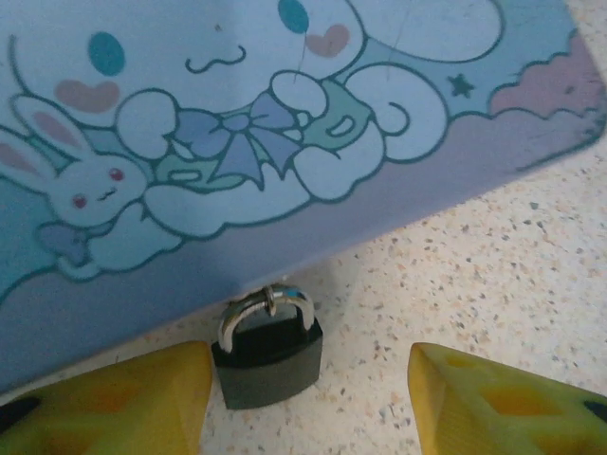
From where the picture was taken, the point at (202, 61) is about 7 cm away.
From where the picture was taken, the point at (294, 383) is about 12 cm away.
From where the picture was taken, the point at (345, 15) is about 8 cm away.
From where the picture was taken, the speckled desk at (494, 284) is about 16 cm away.
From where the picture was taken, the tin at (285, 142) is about 7 cm away.
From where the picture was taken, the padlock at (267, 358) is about 11 cm away.
